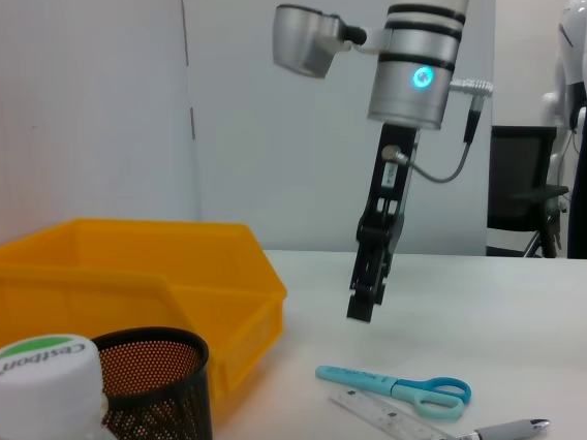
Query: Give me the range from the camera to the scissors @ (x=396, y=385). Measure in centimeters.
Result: 48.8 centimeters
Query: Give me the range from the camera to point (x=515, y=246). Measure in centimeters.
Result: 183.0 centimeters
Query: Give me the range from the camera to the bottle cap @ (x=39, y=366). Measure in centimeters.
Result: 16.8 centimeters
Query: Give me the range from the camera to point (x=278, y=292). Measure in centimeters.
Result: 53.9 centimeters
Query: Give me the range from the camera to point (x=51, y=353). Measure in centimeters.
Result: 17.5 centimeters
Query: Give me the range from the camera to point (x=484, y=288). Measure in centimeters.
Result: 69.5 centimeters
